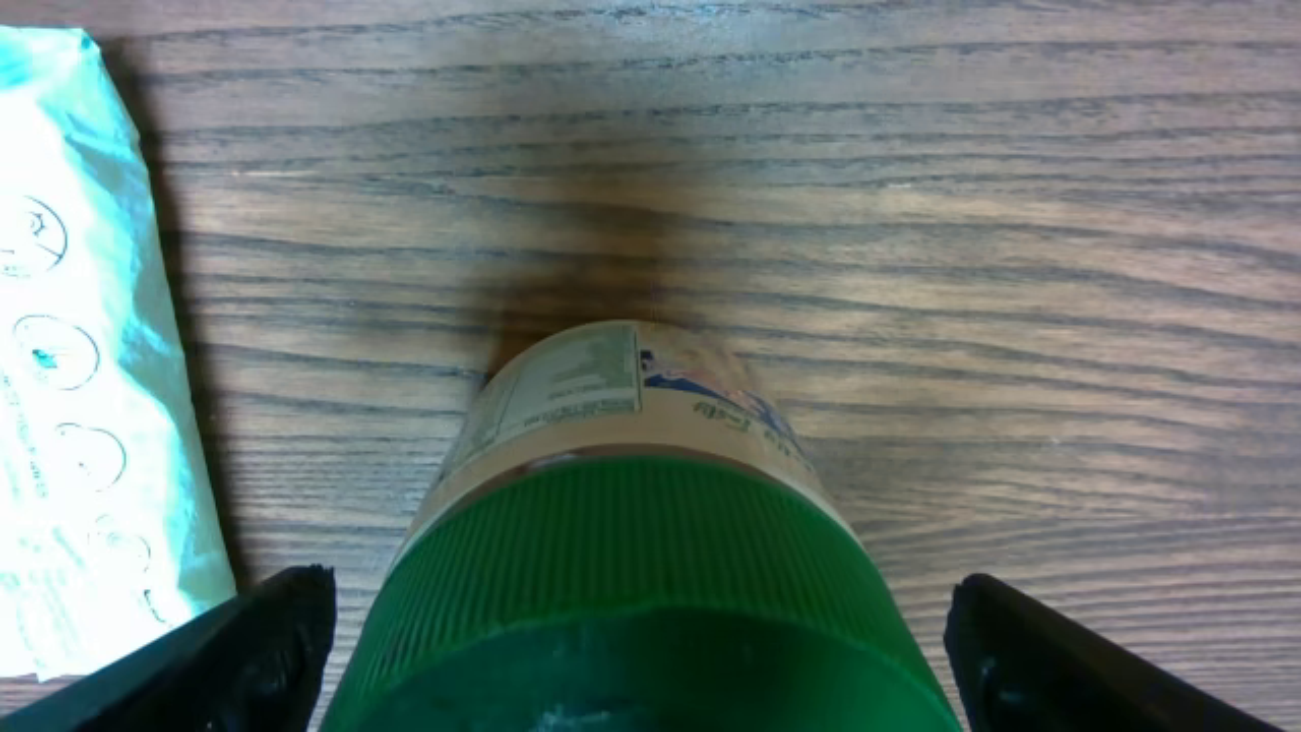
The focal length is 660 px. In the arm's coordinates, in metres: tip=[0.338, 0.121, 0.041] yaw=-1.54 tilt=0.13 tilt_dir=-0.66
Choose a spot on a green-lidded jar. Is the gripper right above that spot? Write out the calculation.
Green-lidded jar: pixel (635, 588)
Going straight down, the gripper lands at: (627, 455)
Offset right in the picture ≈ -0.003 m
Offset up in the picture ≈ 0.029 m, after correcting for the viewing angle (in raw pixels, the point is below the landing spot)
Picture right, in the arm's axes = (cos(yaw), sin(yaw)) = (cos(-1.54), sin(-1.54)) = (0.031, -1.000)
Picture up, in the arm's axes = (-sin(yaw), cos(yaw)) = (1.000, 0.031)
Move = offset right × picture right + offset up × picture up = -0.003 × (0.031, -1.000) + 0.029 × (1.000, 0.031) = (0.029, 0.004) m
New position = tip + move = (0.338, 0.121) + (0.029, 0.004) = (0.367, 0.125) m
Distance to move = √(0.029² + 0.004²) = 0.029 m
Lined up (within 0.02 m)? 0.029 ≥ 0.02, so no
